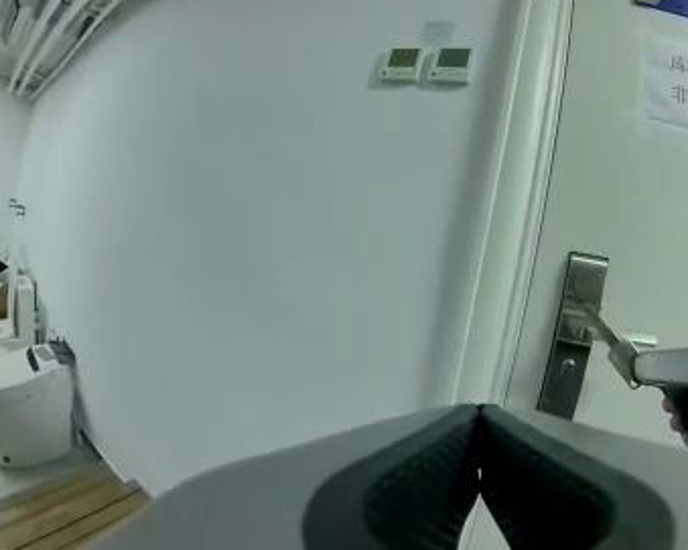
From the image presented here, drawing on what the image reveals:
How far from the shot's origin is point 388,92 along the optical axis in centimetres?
59.5

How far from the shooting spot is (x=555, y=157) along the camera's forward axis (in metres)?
0.425

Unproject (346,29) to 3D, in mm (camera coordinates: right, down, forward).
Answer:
(-42, -604, 664)

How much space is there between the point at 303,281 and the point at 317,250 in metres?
0.074

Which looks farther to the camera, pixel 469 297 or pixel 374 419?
pixel 374 419

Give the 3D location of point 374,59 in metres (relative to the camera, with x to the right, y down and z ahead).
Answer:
(0.035, -0.482, 0.616)

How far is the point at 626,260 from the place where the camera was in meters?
0.362

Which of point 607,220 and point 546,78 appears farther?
point 546,78

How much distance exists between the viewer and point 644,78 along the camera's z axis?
317 millimetres

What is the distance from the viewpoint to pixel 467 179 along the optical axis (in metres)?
0.503

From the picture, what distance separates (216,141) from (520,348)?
944mm

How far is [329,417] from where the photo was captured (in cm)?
66.7

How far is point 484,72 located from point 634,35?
33.8cm

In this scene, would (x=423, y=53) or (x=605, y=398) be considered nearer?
(x=605, y=398)

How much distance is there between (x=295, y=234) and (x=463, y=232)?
37.3 cm

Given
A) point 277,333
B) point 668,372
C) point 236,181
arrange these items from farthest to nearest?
point 236,181 > point 277,333 > point 668,372

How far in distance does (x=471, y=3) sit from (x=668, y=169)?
557 mm

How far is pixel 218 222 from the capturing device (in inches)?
33.54

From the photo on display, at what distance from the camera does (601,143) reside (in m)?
0.377

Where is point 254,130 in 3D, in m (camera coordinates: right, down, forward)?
(-0.249, -0.364, 0.796)

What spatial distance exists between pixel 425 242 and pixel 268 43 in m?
0.762

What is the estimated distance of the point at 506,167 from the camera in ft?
1.482

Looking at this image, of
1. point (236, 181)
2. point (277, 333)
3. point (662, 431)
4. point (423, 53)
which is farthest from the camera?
point (236, 181)
